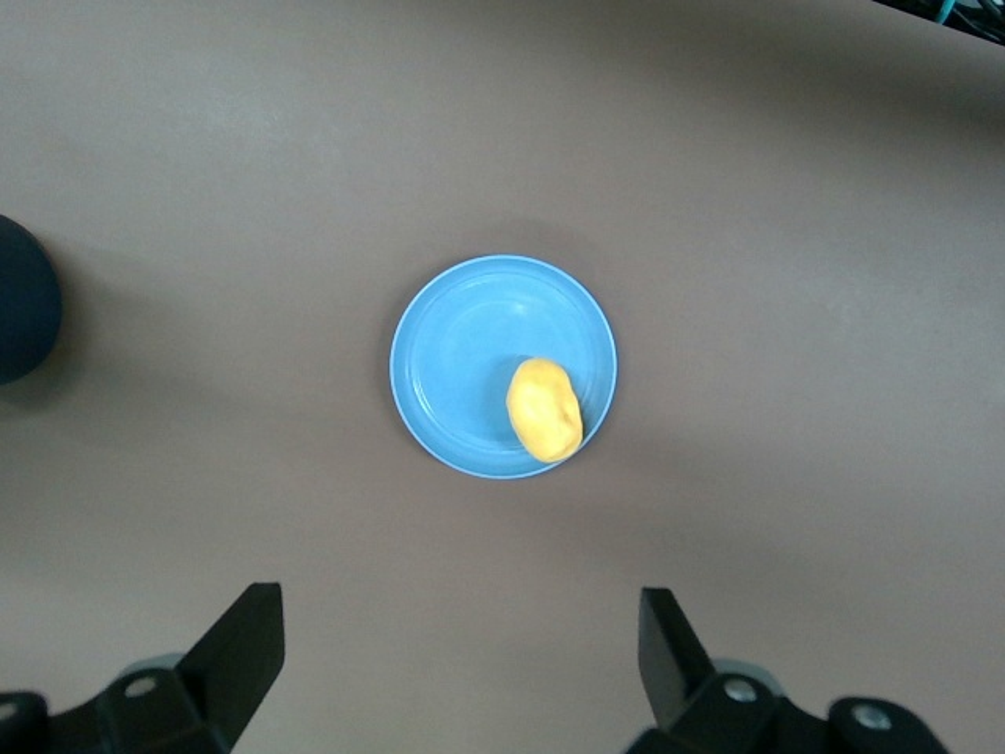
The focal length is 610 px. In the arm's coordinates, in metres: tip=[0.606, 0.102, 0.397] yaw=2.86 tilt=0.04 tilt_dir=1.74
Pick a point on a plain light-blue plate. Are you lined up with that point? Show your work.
Plain light-blue plate: at (493, 313)
Where the gripper would land: (483, 380)
Error right in the picture ≈ 0.010 m
Error up in the picture ≈ 0.061 m
Picture right, in the arm's axes = (cos(yaw), sin(yaw)) = (cos(2.86), sin(2.86)) = (-0.961, 0.278)
Picture up, in the arm's axes = (-sin(yaw), cos(yaw)) = (-0.278, -0.961)
Move = error right × picture right + error up × picture up = 0.010 × (-0.961, 0.278) + 0.061 × (-0.278, -0.961) = (-0.027, -0.056) m
New position = tip + move = (0.606, 0.102) + (-0.027, -0.056) = (0.579, 0.046) m
Distance to move = √((-0.027)² + (-0.056)²) = 0.062 m
Lined up (within 0.02 m)? 0.062 ≥ 0.02, so no
